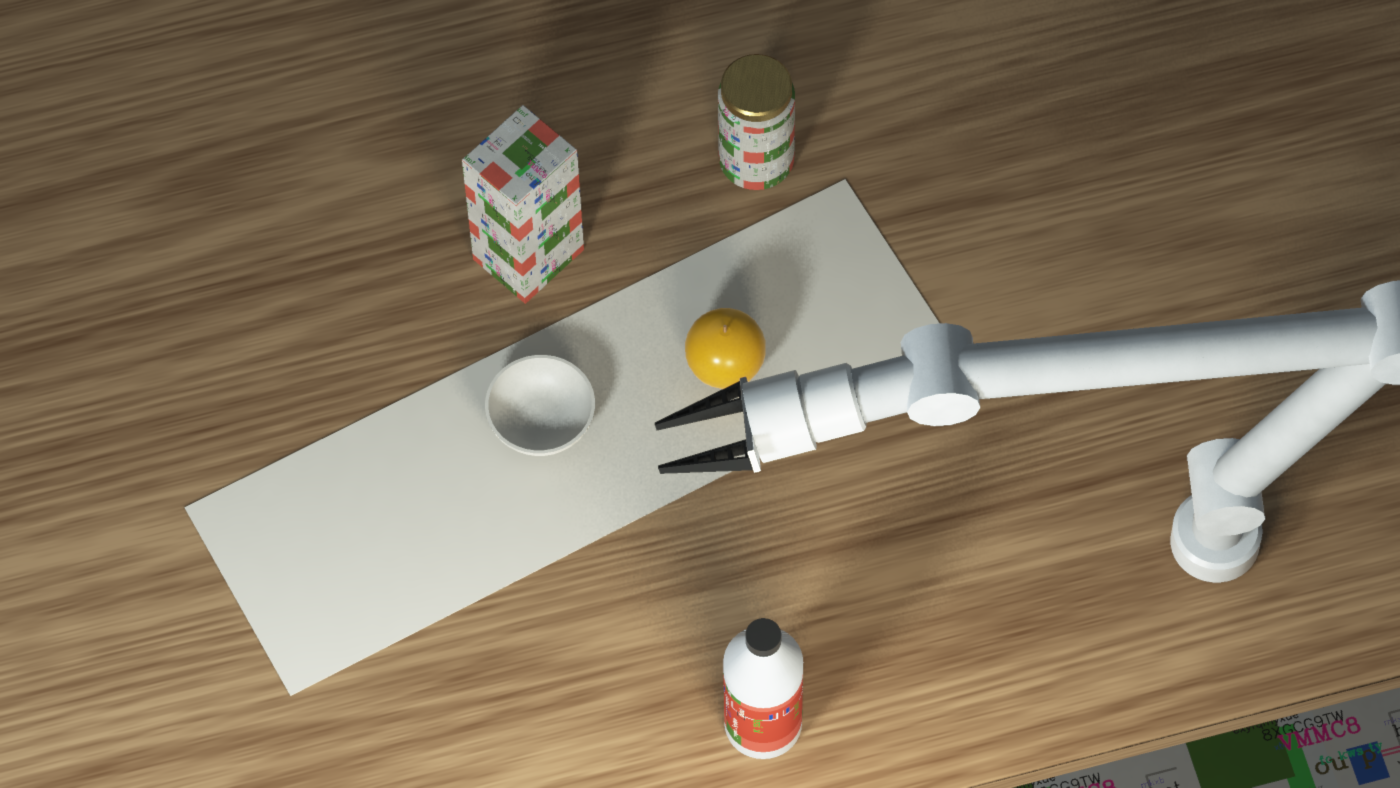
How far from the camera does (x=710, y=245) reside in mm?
4420

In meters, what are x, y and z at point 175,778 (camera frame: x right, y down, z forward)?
(-0.453, 0.332, 4.193)

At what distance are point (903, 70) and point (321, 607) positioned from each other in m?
0.752

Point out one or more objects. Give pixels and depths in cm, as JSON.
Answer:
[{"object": "bottle", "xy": [763, 690], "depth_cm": 407.1}, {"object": "box", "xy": [523, 203], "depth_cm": 423.8}]

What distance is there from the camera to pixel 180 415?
4.349 m

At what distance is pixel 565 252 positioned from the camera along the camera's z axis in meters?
4.388

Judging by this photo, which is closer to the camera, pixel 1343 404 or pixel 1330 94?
pixel 1343 404

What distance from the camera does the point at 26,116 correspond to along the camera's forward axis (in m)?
4.488

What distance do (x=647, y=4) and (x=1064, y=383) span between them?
0.751 metres

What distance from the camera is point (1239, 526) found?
13.694 ft

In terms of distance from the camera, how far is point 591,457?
432.4cm

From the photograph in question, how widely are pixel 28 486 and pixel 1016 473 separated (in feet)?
2.885

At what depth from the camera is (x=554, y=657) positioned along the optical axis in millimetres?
4240

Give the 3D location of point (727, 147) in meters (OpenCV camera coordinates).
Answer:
(0.025, -0.223, 4.392)

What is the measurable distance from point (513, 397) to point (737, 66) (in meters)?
0.358

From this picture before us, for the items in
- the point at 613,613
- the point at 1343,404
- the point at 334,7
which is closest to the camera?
the point at 1343,404

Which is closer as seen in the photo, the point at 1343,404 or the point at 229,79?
the point at 1343,404

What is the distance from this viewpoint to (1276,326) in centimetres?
393.5
